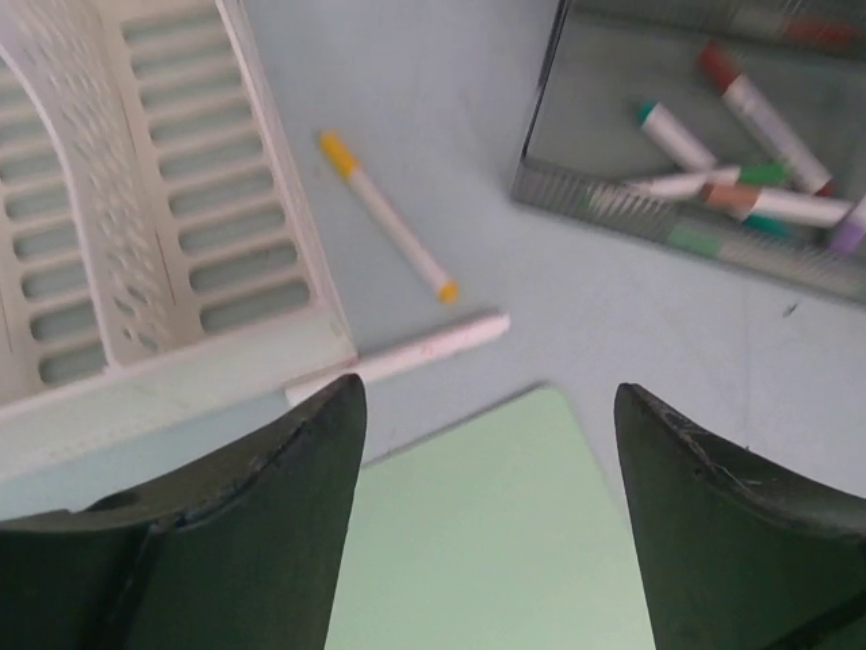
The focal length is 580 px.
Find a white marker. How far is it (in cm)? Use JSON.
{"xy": [344, 163], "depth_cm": 33.5}
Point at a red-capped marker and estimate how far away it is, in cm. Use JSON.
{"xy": [766, 125], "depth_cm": 36.4}
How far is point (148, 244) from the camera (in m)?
0.29
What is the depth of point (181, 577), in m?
0.06
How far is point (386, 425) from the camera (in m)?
0.31
